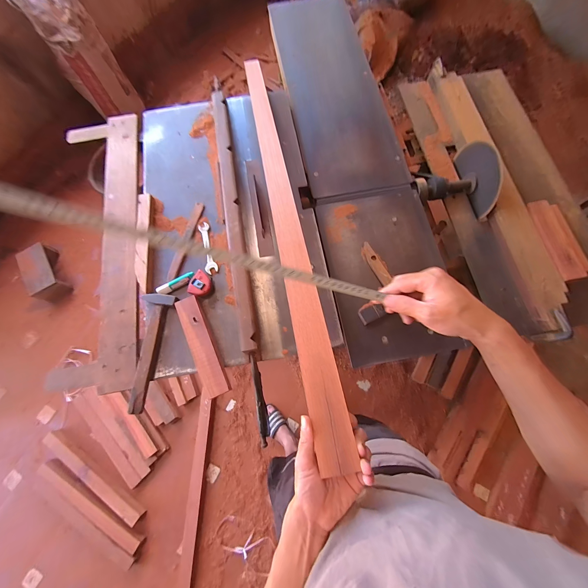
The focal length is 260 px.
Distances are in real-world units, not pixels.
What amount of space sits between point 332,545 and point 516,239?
884 mm

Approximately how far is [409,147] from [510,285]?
0.672 metres

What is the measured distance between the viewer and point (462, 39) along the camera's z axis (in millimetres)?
1713

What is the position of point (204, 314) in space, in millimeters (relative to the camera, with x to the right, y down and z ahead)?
(-233, 53, 677)

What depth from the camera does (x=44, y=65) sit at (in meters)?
1.516

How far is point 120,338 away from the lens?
65.6cm

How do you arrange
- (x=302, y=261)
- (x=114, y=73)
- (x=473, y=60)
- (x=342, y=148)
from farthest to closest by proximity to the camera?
(x=473, y=60), (x=114, y=73), (x=342, y=148), (x=302, y=261)

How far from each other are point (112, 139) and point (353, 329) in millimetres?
999

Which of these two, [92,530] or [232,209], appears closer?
[232,209]

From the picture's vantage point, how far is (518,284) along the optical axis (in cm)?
74.9

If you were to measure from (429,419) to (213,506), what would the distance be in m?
1.101

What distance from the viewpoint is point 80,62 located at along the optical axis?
1.449 metres

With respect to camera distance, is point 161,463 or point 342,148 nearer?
point 342,148

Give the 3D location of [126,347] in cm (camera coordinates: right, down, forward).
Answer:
(-42.6, 13.6, 65.9)

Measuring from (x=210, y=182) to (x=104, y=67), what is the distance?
58.79 inches

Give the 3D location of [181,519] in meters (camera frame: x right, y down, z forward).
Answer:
(-0.527, 1.057, 1.214)

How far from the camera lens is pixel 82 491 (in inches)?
46.97

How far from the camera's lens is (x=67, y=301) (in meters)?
1.508

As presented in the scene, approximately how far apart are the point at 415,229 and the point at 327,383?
0.596 metres

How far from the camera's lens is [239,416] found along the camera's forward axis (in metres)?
1.306

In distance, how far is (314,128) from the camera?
874mm

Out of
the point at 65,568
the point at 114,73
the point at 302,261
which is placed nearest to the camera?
the point at 302,261

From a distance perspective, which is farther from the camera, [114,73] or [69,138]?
[114,73]
